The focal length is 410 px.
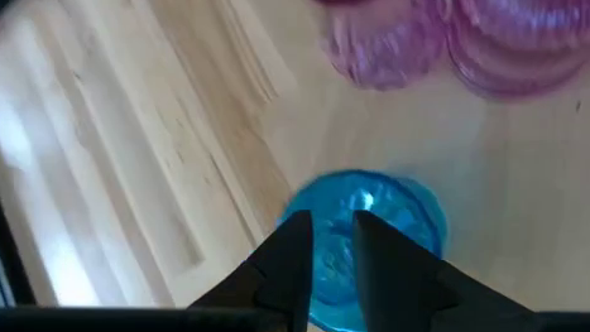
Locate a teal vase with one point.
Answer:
(399, 220)

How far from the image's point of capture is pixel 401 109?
8.99 inches

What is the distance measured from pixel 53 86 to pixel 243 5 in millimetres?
209

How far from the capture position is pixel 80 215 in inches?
14.59

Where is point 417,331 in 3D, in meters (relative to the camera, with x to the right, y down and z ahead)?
(0.019, 0.026, 0.064)

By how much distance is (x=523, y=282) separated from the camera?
0.203m

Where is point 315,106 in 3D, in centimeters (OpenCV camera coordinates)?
(1.5, -4.3, 29.3)

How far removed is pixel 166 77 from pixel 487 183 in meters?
0.260

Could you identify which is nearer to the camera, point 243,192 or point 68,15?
point 243,192

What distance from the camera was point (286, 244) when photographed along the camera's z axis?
8.2 centimetres

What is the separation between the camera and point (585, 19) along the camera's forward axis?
0.124 m

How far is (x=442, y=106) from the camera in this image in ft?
0.723

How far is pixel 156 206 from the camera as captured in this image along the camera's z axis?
0.340m

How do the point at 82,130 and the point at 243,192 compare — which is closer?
the point at 243,192

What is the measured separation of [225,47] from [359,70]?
16.9 cm

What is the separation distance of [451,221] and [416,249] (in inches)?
5.89

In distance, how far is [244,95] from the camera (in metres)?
0.315

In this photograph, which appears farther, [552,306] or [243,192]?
[243,192]
